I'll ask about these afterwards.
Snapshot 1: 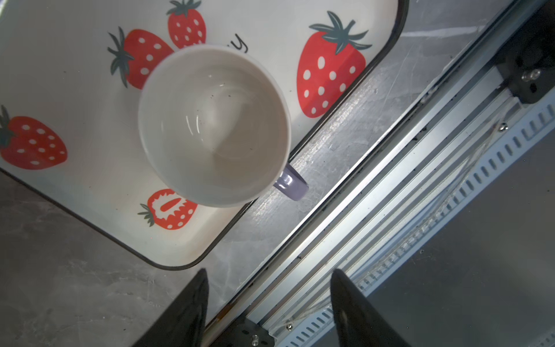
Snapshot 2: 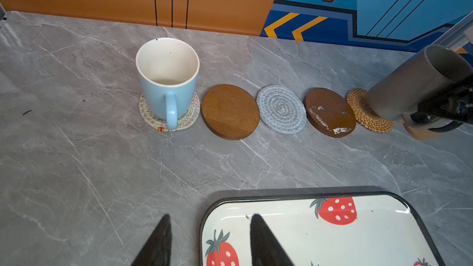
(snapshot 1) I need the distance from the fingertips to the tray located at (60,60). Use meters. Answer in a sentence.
The gap from the gripper tips to the tray located at (60,60) is around 0.242 meters.

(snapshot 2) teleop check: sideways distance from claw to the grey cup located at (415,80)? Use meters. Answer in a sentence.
The side-to-side move that centers the gripper on the grey cup located at (415,80) is 0.342 meters right.

